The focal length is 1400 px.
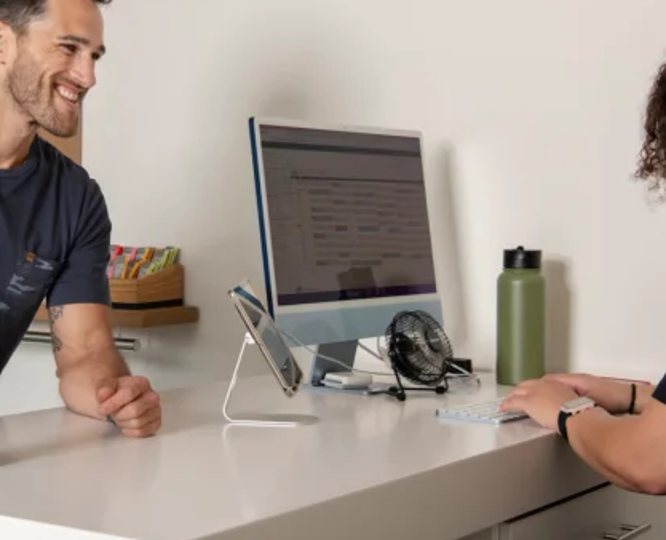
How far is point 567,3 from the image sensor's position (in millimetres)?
2659

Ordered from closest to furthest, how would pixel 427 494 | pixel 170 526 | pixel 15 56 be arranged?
pixel 170 526 < pixel 427 494 < pixel 15 56

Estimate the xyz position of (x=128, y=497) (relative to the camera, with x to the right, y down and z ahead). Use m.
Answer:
(-0.22, 0.25, 1.51)

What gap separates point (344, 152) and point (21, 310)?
0.64m

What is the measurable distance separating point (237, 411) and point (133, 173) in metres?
1.14

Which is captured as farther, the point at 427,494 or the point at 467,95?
the point at 467,95

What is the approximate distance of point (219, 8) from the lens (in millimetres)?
3061

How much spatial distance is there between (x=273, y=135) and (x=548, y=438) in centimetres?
67

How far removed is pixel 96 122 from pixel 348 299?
1.05 metres

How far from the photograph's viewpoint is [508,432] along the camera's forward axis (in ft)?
6.82

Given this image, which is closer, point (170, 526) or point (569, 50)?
point (170, 526)

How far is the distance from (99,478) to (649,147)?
89cm

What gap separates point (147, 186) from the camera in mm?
3178

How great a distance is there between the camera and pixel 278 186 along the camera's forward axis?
231 centimetres

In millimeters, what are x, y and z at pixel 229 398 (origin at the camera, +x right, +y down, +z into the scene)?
(-161, 199, 2173)

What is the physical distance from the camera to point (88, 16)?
220 centimetres

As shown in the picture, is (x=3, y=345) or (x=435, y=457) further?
(x=3, y=345)

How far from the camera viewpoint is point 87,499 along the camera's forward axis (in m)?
1.49

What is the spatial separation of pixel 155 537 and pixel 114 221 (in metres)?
1.98

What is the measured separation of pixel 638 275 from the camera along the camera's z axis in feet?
8.59

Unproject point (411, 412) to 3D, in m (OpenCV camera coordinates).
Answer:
(0.12, 0.23, 2.25)

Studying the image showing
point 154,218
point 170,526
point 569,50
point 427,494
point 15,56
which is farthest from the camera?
point 154,218

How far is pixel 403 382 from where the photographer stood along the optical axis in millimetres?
2552
